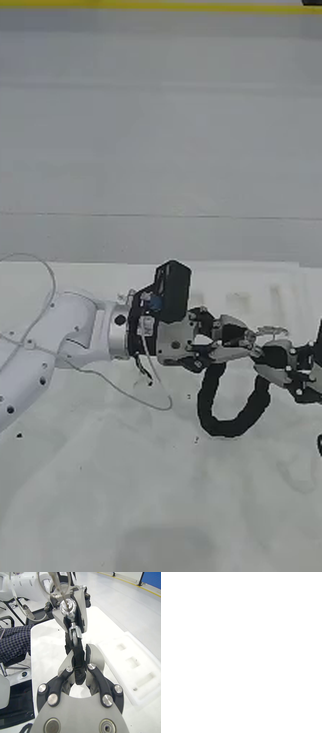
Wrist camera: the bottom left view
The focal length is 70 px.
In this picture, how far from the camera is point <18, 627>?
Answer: 657 millimetres
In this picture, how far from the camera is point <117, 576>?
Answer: 2321 millimetres
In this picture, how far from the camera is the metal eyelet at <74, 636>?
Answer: 106 millimetres
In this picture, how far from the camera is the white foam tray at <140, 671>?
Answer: 308 millimetres
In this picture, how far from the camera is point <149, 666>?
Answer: 308 millimetres
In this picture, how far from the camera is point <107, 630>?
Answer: 473 millimetres
